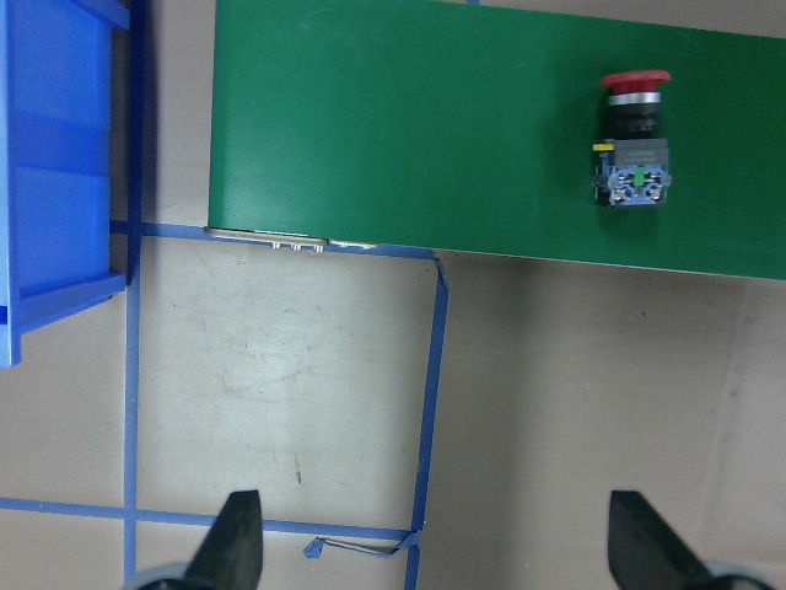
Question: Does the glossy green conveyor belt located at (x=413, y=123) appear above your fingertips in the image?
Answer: yes

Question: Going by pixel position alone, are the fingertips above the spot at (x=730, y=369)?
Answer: no

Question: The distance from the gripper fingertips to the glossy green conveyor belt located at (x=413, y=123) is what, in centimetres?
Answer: 26.2 cm

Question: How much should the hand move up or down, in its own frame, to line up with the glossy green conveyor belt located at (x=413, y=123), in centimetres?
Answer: up by 14.4 cm

